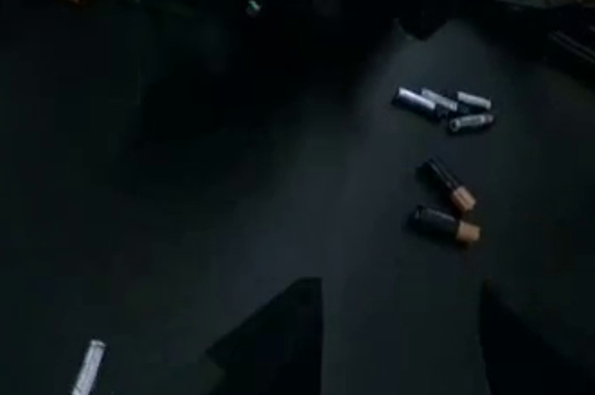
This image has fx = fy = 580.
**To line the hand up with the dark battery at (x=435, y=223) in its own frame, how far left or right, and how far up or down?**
2.0 inches right, then 3.8 inches down

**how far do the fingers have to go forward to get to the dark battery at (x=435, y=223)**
11.0 inches

